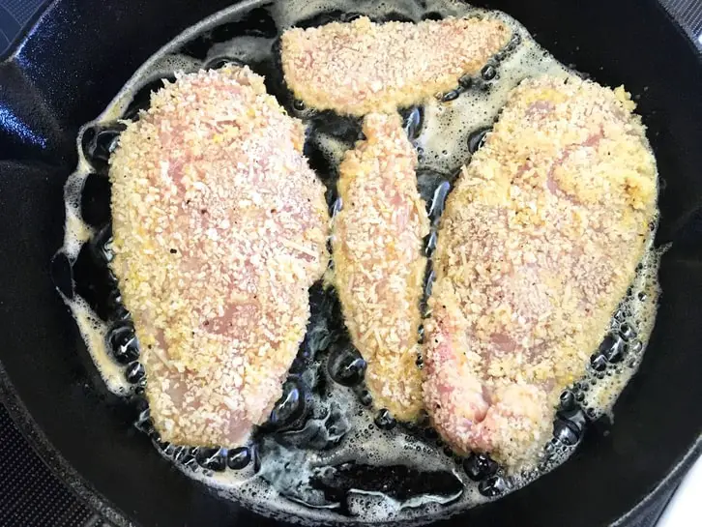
<question>Tell me how far into the scene the breaded chicken cutlet seen at (534, 262) sits, measured from the camera. Use mm.</question>
<answer>446</answer>
<question>How far off is the surface at (165, 206) from whoever took this picture? Use mm.</question>
<answer>452</answer>
<question>Let me know the depth of the surface at (458, 414). Use mm.</question>
<answer>435</answer>
<question>Please give distance of the surface at (179, 220) from the surface at (165, 206). Use mm.</question>
<answer>9</answer>
<question>Depth estimate for the surface at (179, 220), please. Use mm.</question>
<answer>450</answer>
<question>What is the Euclidean distance between the breaded chicken cutlet seen at (534, 262) and the surface at (494, 405)? Use mm.</question>
<answer>62</answer>
<question>Estimate the camera's range to the surface at (494, 405). Use mm.</question>
<answer>435</answer>
